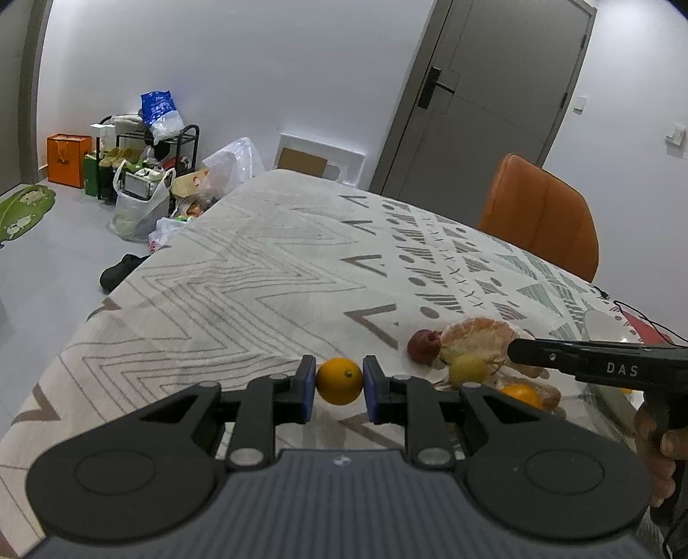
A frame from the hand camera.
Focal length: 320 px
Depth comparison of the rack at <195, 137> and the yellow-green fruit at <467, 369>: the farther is the rack.
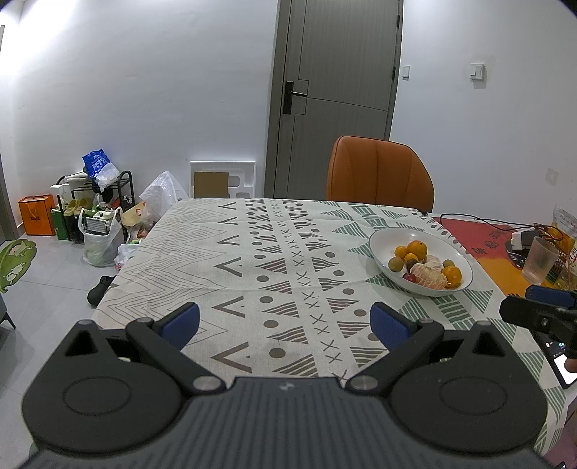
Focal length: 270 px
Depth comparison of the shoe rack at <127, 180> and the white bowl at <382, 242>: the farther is the shoe rack.
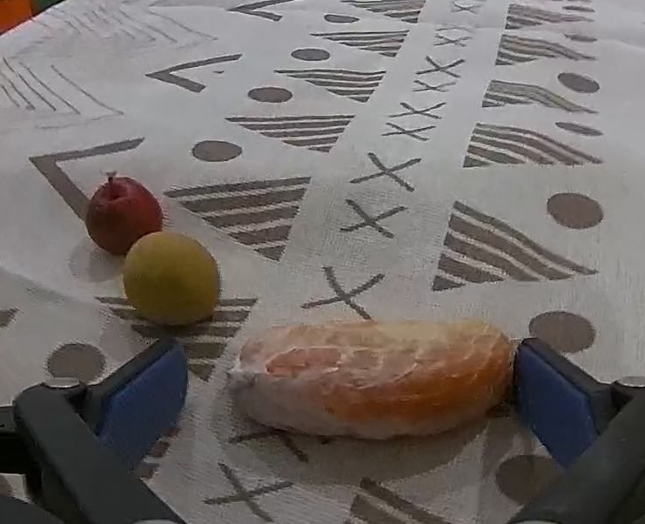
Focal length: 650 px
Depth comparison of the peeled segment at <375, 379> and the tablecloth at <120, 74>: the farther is the tablecloth.
